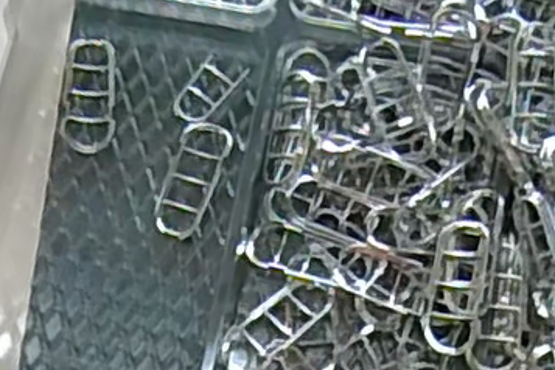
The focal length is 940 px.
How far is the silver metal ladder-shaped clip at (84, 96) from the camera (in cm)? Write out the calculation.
Edges: (91, 38), (86, 156)
Actual span ≈ 5.2 cm
Span in the image = √((91 − 86)² + (156 − 38)²) = 118 px
Depth = focal length × actual span ÷ span in the image = 940 × 5.2 ÷ 118 = 41.4 cm
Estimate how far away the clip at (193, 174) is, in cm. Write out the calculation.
Edges: (213, 123), (168, 238)
Actual span ≈ 5.3 cm
Span in the image = √((213 − 168)² + (238 − 123)²) = 123 px
Depth = focal length × actual span ÷ span in the image = 940 × 5.3 ÷ 123 = 40.5 cm
